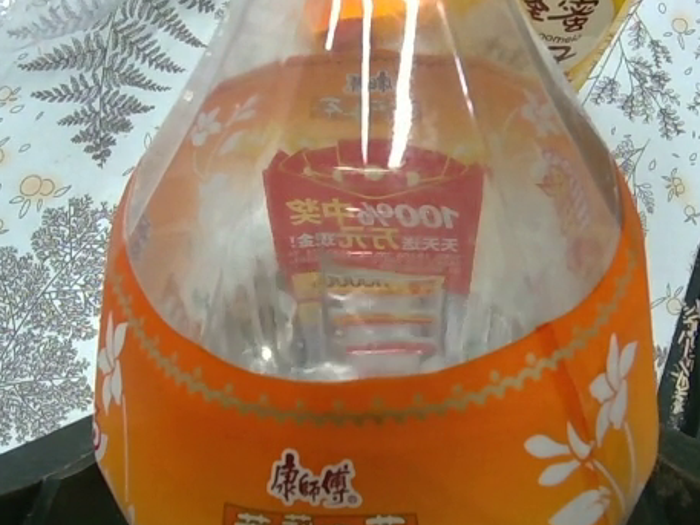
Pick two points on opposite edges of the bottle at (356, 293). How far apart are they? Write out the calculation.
Real size ≈ 6.8 cm
Endpoints: (104, 293), (647, 293)
Size in the image = 647 − 104 = 543 px
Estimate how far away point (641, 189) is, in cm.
31.2
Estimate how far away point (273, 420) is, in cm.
6.1
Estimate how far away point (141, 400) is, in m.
0.07
